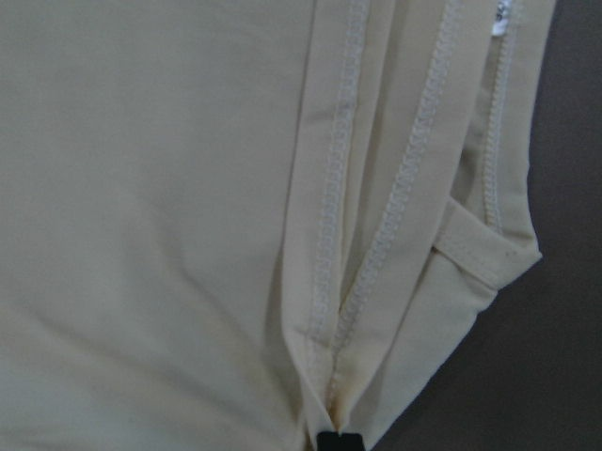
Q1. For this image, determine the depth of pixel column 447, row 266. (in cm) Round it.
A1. roughly 15 centimeters

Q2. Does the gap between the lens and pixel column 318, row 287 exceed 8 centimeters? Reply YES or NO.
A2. YES

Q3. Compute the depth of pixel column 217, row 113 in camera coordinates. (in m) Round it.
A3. roughly 0.15 meters

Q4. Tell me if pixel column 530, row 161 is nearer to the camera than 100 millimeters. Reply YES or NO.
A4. NO

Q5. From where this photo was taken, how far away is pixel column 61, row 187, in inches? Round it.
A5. roughly 6 inches

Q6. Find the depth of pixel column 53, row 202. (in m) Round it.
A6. roughly 0.15 meters

